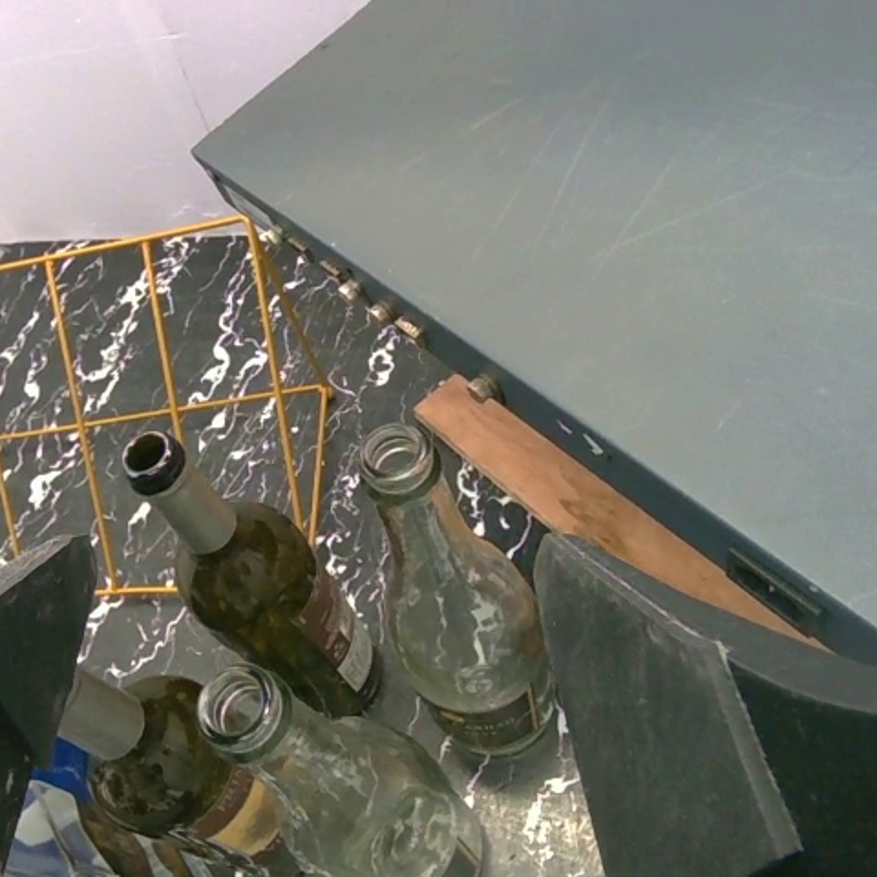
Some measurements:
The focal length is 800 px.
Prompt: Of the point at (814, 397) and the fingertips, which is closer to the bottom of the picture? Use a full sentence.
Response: The fingertips are closer to the bottom edge than the point at (814, 397).

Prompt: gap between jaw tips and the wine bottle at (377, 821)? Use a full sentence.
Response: The wine bottle at (377, 821) sits 237 mm from the gripper's fingertips.

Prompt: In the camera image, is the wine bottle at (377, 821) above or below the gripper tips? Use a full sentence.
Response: In the camera image, the wine bottle at (377, 821) is below the gripper tips.

